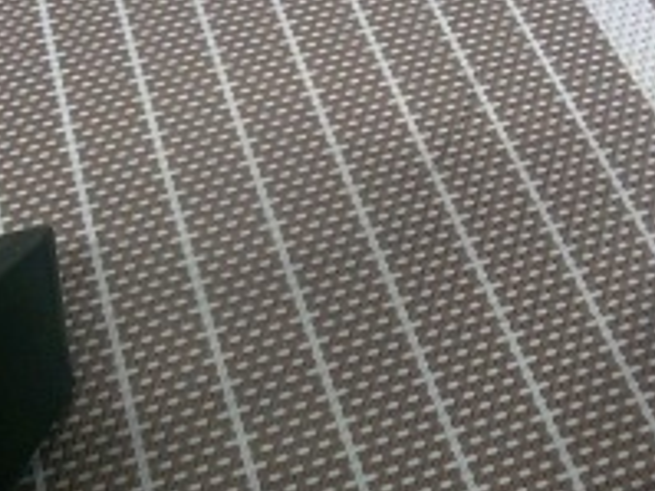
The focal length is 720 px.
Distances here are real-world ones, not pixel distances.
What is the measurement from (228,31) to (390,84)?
0.029m

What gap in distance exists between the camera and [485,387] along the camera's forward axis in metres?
0.096

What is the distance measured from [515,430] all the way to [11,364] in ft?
0.201

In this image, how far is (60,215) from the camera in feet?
0.354

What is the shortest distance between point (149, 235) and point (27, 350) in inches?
1.21

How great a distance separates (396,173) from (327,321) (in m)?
0.026

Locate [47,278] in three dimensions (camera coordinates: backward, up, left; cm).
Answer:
(-8.4, -0.4, 3.2)

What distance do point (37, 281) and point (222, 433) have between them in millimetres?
31

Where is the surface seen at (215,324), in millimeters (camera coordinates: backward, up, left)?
(-100, -11, 15)

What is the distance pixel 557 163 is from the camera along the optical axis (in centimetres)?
11.0

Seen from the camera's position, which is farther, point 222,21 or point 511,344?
point 222,21

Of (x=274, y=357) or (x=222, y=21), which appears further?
(x=222, y=21)

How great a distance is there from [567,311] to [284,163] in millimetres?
47

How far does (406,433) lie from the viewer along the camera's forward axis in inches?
3.68

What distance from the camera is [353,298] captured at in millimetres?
101

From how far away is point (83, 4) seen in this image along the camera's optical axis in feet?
0.411

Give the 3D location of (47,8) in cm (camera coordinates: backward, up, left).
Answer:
(-12.5, 4.1, 4.9)

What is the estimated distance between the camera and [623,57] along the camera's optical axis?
4.63 inches

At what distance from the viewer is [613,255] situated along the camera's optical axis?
0.103m

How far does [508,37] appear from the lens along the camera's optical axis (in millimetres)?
120
